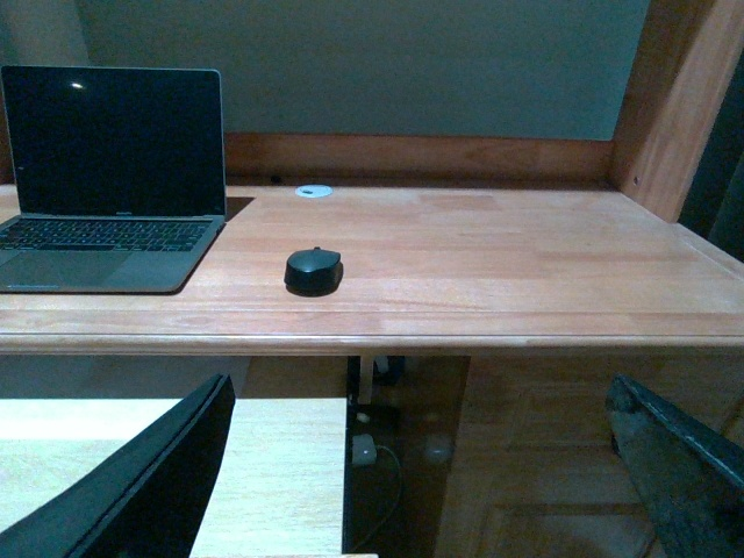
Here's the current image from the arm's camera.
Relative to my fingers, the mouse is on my left.
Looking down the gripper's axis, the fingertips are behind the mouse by 352 mm.
